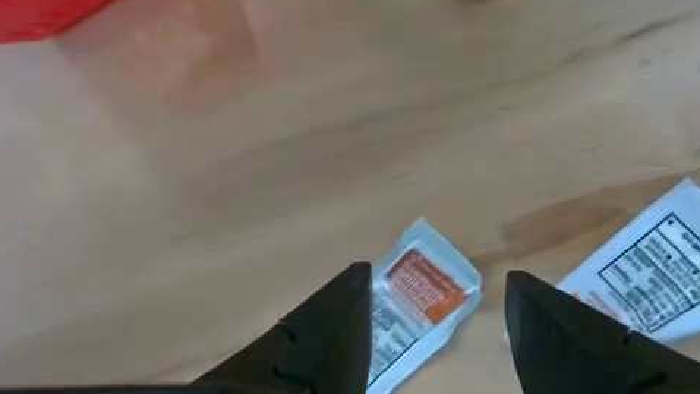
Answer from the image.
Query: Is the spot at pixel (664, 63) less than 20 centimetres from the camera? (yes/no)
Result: yes
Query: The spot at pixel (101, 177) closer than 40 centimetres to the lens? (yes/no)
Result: yes
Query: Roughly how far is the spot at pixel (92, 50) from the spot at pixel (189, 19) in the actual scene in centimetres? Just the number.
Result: 4.1
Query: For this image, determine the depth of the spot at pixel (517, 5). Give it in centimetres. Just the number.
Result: 11.8
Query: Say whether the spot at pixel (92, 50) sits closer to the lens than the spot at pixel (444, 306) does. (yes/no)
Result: no
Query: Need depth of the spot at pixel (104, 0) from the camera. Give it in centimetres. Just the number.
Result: 15.9
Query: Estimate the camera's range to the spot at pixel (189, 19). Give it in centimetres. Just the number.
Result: 15.4
